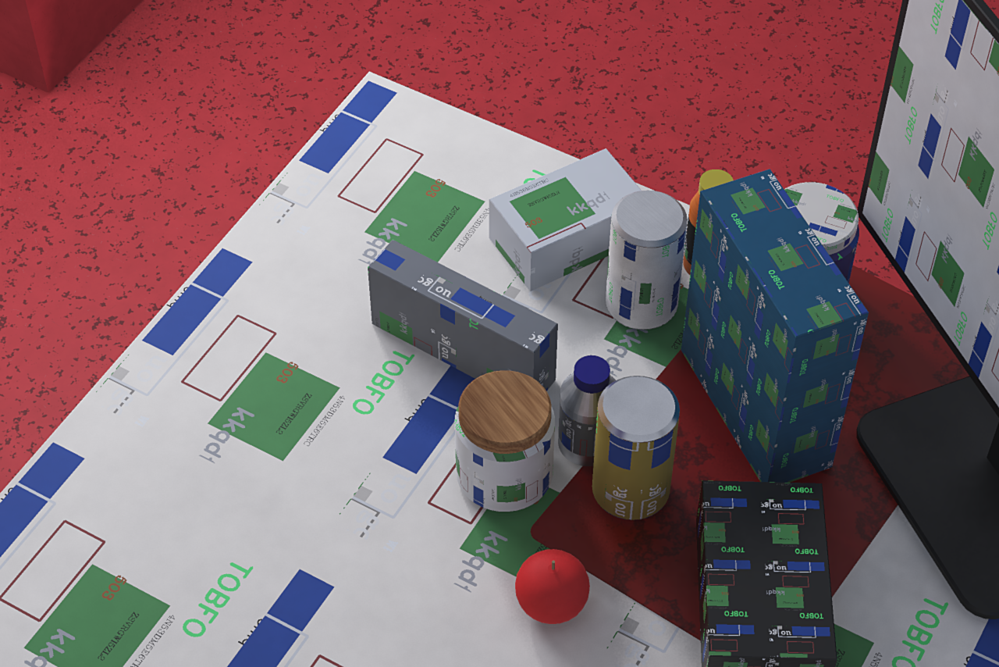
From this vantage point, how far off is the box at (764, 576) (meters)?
It's roughly 1.57 m from the lens.

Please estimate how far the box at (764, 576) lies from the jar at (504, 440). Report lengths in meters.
They're about 0.23 m apart.

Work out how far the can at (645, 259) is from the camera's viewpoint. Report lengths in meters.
About 1.72 m from the camera.

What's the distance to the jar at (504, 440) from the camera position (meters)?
Roughly 1.60 m from the viewpoint.

